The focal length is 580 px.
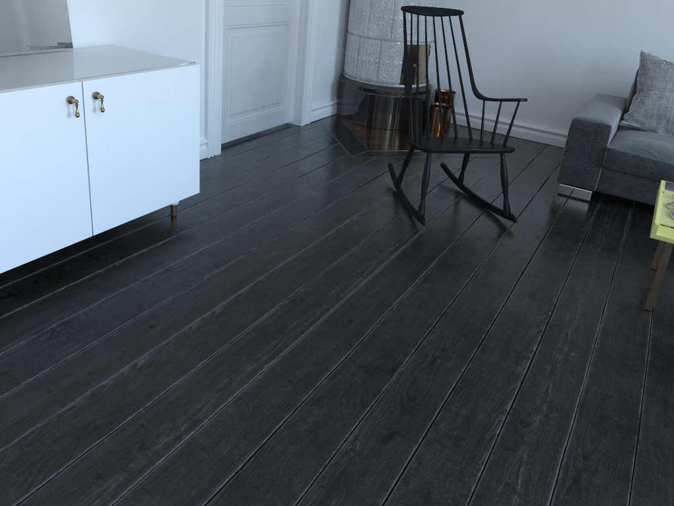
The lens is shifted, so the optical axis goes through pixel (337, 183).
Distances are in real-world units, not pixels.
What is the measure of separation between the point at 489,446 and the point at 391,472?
0.99 ft

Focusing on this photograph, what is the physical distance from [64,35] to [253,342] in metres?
1.59

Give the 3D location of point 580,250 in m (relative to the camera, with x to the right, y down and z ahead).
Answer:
(1.19, 0.32, 2.83)

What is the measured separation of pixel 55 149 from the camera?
2.03 meters

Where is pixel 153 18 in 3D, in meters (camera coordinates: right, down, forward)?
(-0.94, -0.85, 2.97)

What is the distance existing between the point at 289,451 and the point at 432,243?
1.42 metres

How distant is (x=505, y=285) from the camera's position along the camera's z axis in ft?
8.00

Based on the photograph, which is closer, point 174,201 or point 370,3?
point 174,201

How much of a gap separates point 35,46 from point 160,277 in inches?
43.4

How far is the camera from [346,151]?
3960 mm

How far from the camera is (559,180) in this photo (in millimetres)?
3489

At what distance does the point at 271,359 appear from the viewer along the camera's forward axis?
186cm

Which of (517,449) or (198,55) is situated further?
(198,55)

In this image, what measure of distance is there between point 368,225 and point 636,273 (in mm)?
1251

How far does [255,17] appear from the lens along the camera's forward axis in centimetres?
376

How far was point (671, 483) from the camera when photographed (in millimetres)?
1535

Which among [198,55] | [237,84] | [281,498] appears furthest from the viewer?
[237,84]

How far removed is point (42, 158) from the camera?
200cm

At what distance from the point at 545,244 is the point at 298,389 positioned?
1.62m

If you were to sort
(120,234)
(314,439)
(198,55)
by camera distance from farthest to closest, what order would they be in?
(198,55)
(120,234)
(314,439)

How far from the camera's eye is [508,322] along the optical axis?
2.18 meters

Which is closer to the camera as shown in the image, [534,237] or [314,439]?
[314,439]

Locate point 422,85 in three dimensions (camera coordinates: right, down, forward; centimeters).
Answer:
(68, -77, 458)
